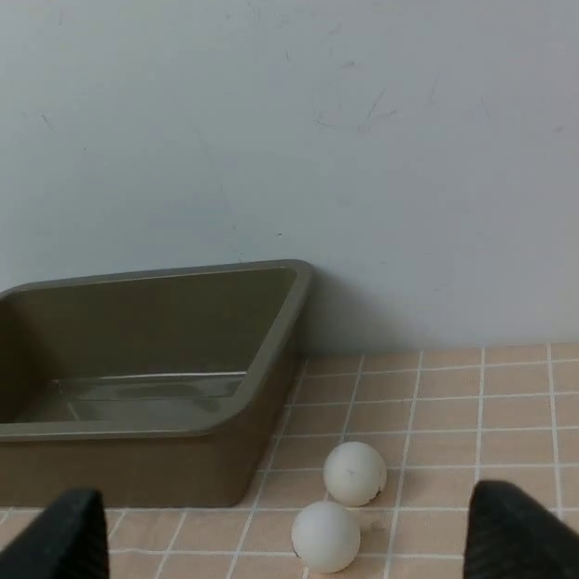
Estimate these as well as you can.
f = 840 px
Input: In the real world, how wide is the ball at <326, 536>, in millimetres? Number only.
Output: 39
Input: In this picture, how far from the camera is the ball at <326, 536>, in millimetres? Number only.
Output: 473
